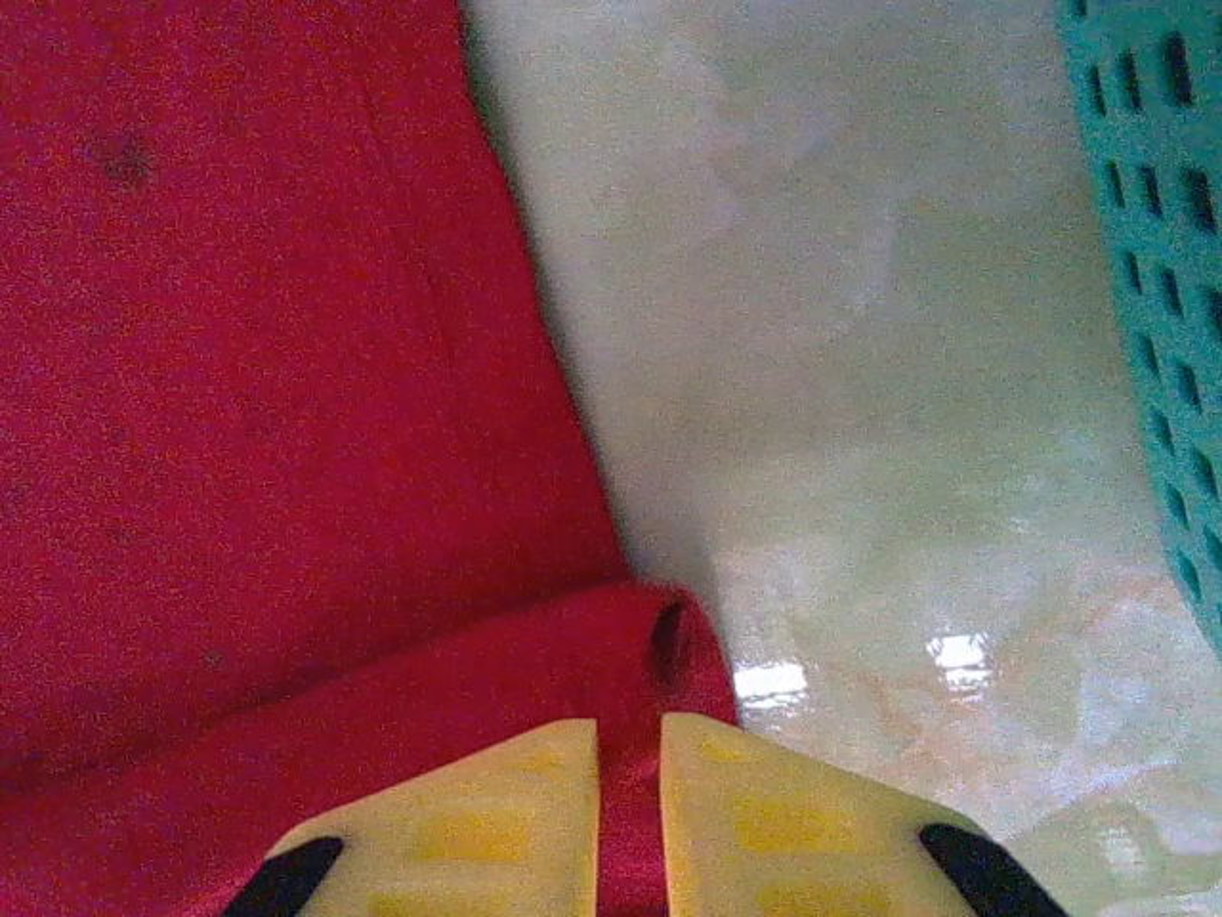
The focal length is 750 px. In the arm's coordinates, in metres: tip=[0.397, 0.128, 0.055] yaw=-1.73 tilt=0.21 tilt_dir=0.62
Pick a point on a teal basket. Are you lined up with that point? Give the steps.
Teal basket: at (1142, 62)
Spot straight below the gripper: (658, 622)
Gap right in the picture ≈ 0.054 m
Gap up in the picture ≈ 0.078 m
Picture right, in the arm's axes = (cos(yaw), sin(yaw)) = (cos(-1.73), sin(-1.73)) = (-0.159, -0.987)
Picture up, in the arm's axes = (-sin(yaw), cos(yaw)) = (0.987, -0.159)
Move = gap right · picture right + gap up · picture up = 0.054 · (-0.159, -0.987) + 0.078 · (0.987, -0.159) = (0.068, -0.066) m
Target = tip + move = (0.397, 0.128) + (0.068, -0.066) = (0.465, 0.062) m
Distance to move = √(0.068² + (-0.066)²) = 0.095 m
Lined up (within 0.02 m)? 0.095 ≥ 0.02, so no
